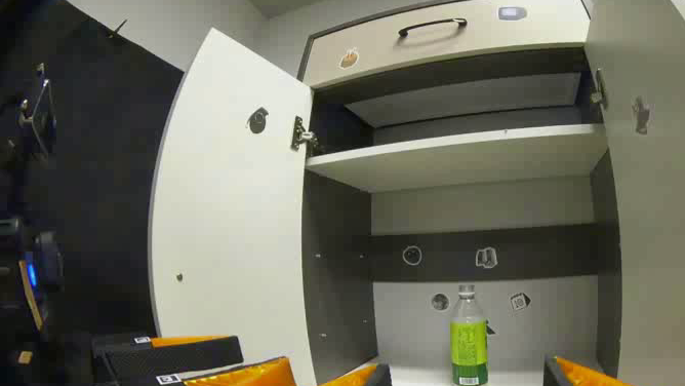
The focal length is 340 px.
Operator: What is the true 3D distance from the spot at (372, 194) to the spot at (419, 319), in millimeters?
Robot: 320 mm
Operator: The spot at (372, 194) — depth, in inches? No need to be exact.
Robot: 28 in
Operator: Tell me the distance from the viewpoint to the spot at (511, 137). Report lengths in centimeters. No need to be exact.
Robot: 38 cm
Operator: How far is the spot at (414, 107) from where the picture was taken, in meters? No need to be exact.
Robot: 0.65 m
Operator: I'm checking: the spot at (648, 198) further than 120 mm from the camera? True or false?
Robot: True
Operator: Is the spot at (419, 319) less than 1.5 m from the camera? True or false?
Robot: True
